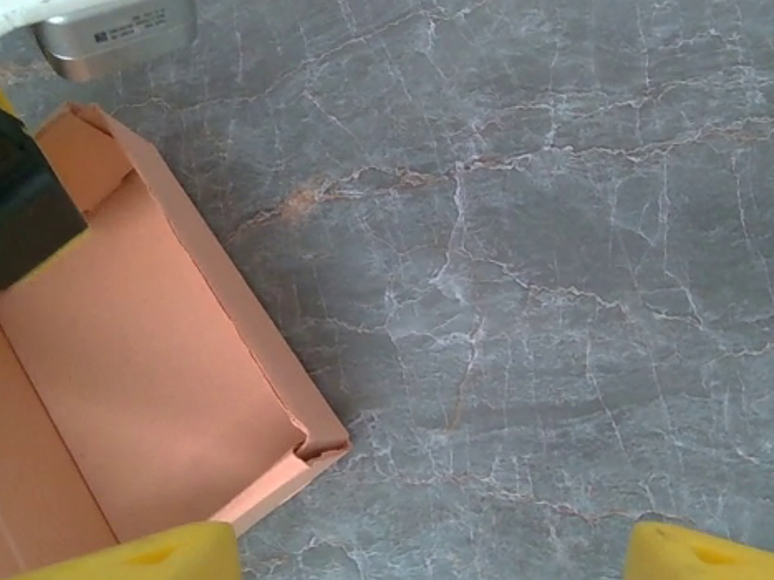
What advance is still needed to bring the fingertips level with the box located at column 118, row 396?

Roughly 145 mm

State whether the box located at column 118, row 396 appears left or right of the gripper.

Left

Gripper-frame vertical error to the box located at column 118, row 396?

70 mm down

